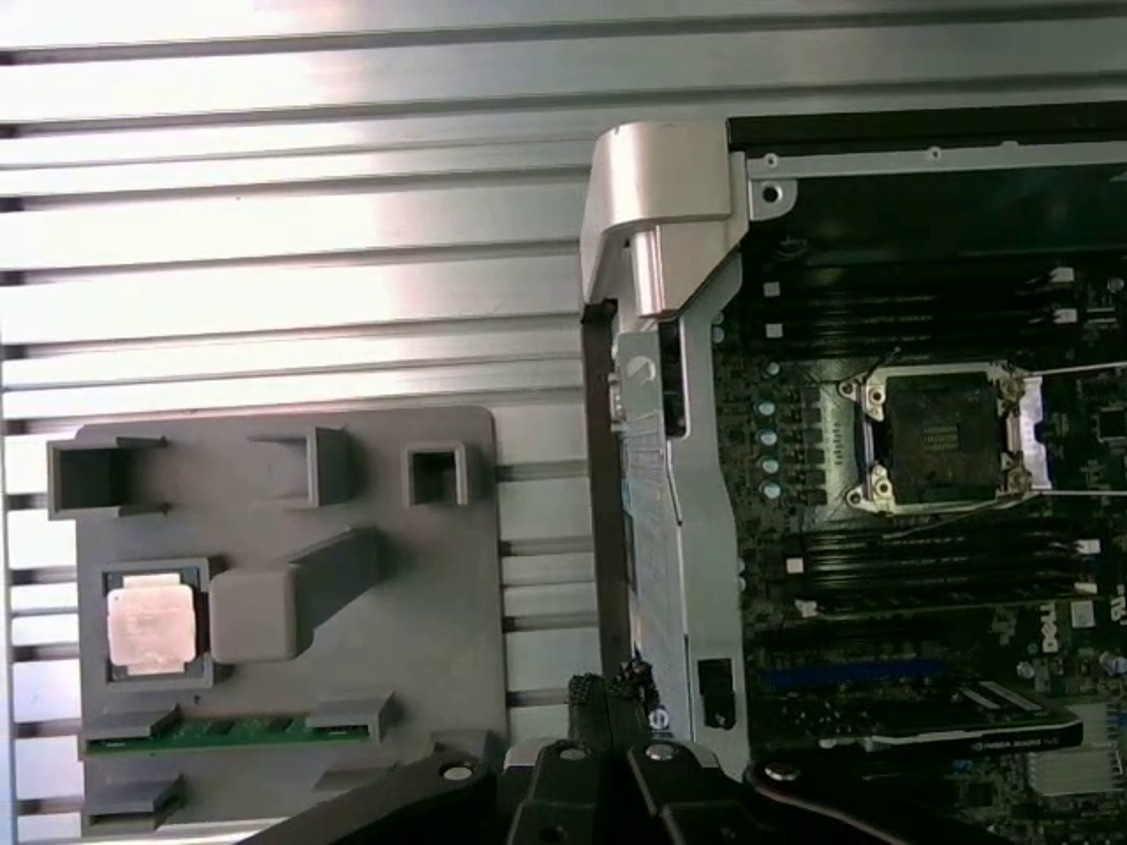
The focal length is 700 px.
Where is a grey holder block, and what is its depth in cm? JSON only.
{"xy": [310, 467], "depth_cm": 32.5}
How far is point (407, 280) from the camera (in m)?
0.371
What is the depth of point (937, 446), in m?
0.353
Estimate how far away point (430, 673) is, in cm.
36.1
